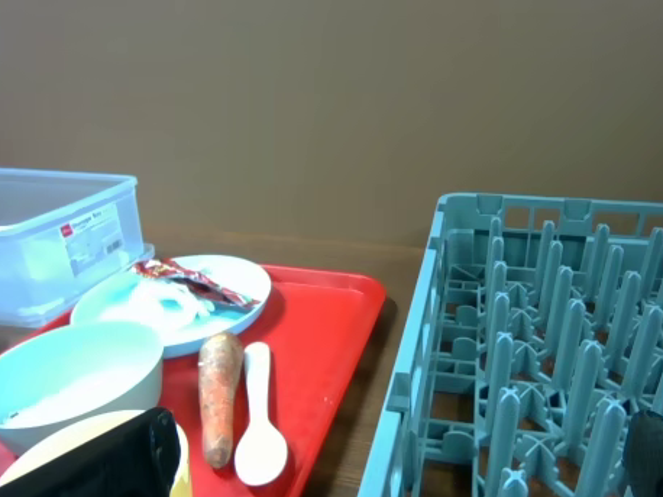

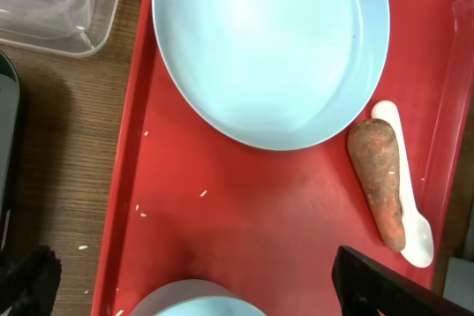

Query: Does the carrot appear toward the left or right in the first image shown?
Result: left
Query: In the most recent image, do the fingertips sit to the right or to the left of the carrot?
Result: left
